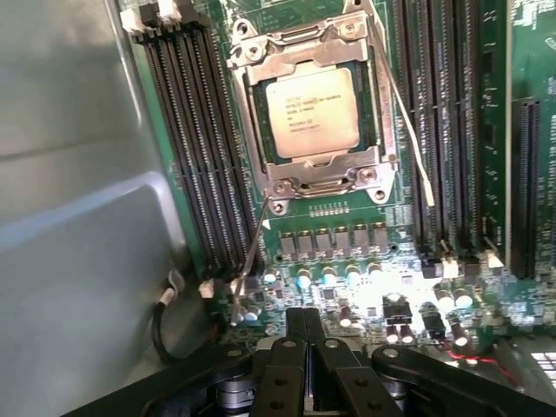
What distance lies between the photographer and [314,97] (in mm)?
167

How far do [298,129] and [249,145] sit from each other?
3.0 centimetres

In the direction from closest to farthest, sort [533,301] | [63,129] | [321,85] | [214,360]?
1. [214,360]
2. [63,129]
3. [321,85]
4. [533,301]

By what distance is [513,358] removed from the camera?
185 mm

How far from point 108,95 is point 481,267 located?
20.6cm

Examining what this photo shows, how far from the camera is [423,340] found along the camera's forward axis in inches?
7.90

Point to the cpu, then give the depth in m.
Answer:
(312, 111), 0.169 m

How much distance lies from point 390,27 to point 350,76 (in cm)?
2.8

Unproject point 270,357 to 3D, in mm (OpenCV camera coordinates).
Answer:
(-2, 42, 98)

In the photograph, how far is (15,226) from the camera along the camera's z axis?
11.1 centimetres

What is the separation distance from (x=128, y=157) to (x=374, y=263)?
0.15 metres

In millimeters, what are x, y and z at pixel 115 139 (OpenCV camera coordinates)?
(-80, -36, 167)

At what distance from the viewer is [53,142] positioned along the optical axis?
5.17 inches

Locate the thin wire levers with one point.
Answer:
[412, 134]

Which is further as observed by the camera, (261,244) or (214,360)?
(261,244)

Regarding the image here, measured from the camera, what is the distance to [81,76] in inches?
5.89

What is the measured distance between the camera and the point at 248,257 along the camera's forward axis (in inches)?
8.08

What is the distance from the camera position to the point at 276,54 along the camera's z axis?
166mm

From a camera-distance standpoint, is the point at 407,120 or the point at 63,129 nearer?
the point at 63,129
